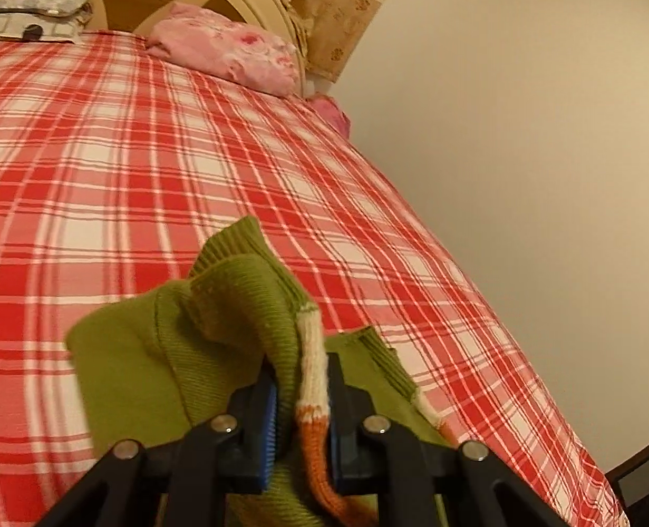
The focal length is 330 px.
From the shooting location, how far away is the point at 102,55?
1.968ft

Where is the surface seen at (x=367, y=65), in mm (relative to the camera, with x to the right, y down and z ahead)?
(266, -1141, 1594)

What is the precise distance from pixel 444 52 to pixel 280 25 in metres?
0.902

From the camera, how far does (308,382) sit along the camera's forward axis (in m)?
0.083

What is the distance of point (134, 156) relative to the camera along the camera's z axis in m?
0.354

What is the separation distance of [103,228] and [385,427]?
29.2cm

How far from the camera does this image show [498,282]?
1232mm

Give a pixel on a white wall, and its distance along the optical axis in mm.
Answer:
(547, 130), 1063 mm

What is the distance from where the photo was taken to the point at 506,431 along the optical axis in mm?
361

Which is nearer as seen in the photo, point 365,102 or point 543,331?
point 543,331

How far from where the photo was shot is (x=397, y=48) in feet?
5.118

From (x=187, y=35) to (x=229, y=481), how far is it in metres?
1.194

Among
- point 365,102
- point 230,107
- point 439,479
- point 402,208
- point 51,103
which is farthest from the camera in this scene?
point 365,102

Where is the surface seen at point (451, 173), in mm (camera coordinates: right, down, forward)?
(616, -439, 1439)

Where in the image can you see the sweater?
(226, 310)

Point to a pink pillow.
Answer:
(232, 49)

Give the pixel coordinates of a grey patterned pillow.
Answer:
(20,18)

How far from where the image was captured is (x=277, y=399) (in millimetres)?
86

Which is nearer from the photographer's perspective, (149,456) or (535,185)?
(149,456)

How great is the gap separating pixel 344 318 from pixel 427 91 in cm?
163.0

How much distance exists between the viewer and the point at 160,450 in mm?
63
